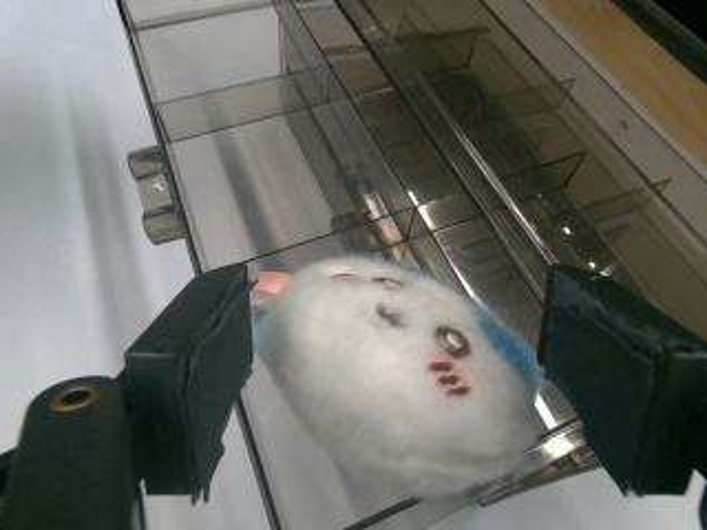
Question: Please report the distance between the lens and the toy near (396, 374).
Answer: ~8.5 centimeters

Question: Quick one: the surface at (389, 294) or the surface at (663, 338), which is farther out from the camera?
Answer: the surface at (389, 294)

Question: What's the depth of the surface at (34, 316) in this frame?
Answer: ~20.8 centimeters

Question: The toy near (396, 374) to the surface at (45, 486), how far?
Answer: ~5.3 centimeters

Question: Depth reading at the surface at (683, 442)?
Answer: ~6.8 centimeters

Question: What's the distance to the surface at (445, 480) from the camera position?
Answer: ~8.1 centimeters

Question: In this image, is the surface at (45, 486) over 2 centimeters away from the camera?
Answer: yep

